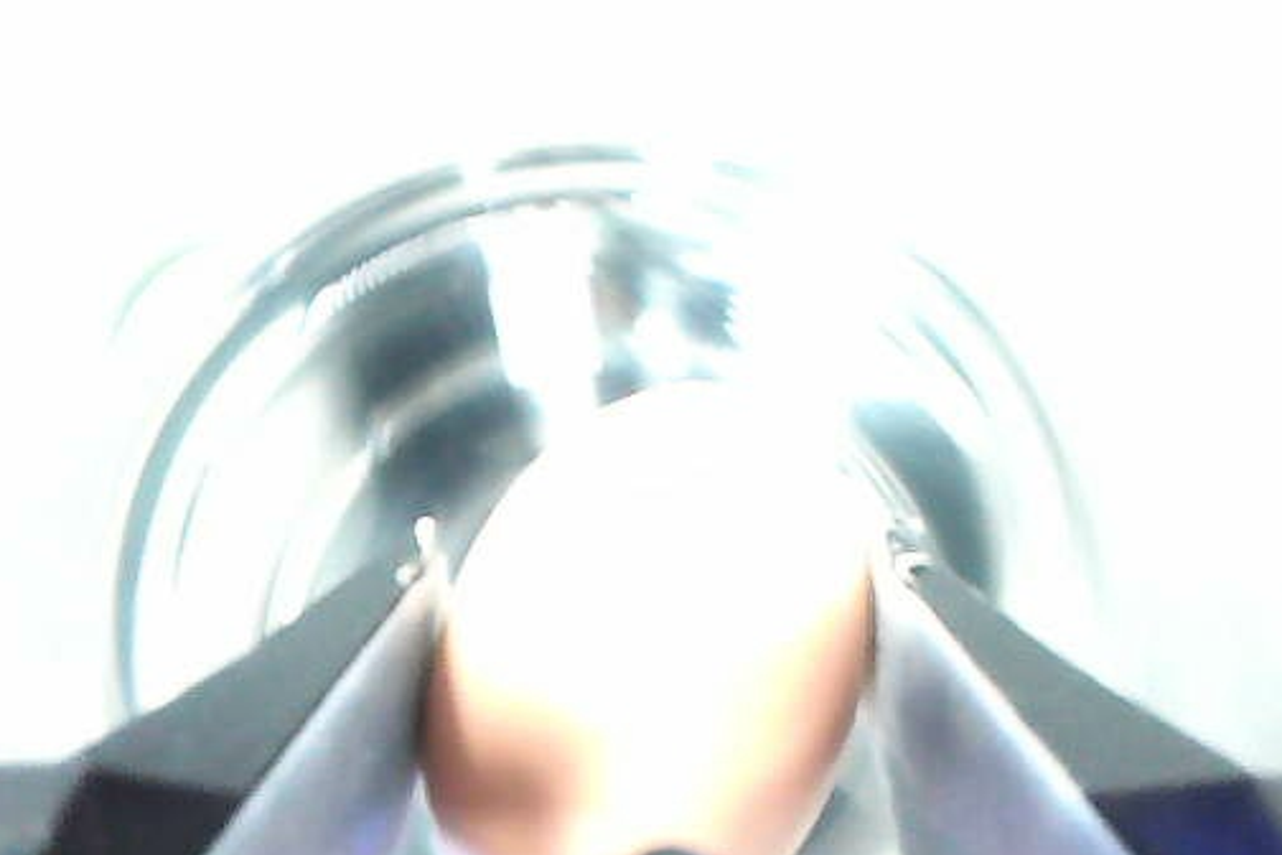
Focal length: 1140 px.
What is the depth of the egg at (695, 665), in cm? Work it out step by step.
Actual span ≈ 4.4 cm
Edge pixels: (433, 665), (868, 665)
Apparent span = 868 - 433 = 435 px
Distance = focal length * actual span / apparent span = 1140 * 4.4 / 435 = 11.5 cm
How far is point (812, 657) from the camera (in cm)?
11.2
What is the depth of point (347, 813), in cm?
10.4
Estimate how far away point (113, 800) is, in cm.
6.9
